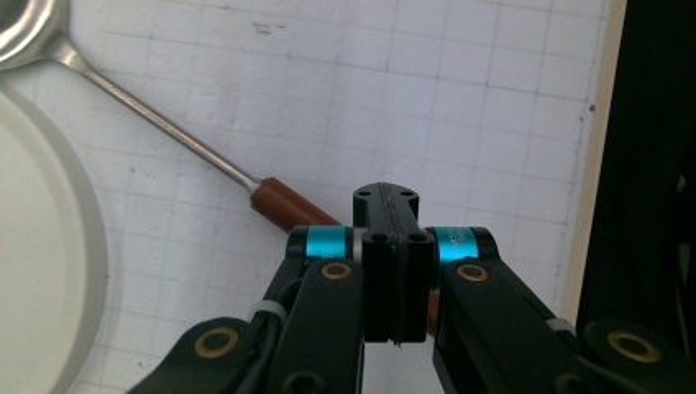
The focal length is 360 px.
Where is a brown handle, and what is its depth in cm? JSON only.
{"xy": [286, 209], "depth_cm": 15.2}
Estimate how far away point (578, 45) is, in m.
0.166
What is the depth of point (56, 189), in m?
0.167
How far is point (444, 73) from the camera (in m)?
0.169
